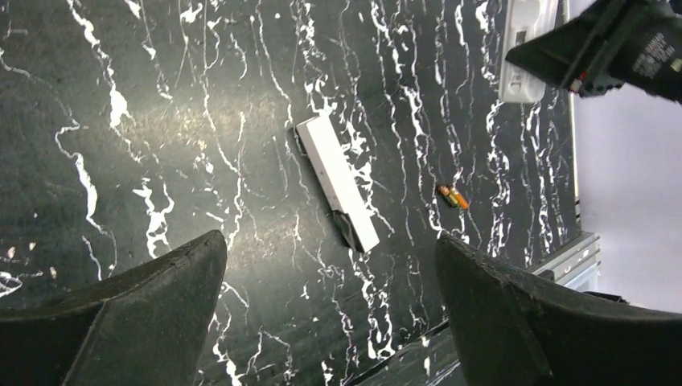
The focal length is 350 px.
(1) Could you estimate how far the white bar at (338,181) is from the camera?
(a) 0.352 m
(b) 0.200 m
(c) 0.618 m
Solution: a
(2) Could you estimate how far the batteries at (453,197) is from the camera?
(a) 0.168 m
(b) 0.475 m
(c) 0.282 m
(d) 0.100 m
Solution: b
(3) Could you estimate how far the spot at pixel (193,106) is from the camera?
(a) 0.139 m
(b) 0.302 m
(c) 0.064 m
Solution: b
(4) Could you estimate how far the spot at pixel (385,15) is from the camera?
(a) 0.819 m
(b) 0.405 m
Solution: b
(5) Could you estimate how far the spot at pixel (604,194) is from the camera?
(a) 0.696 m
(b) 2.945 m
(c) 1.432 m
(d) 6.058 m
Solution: a
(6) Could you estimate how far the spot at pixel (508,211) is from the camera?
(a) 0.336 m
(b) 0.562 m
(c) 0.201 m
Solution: b
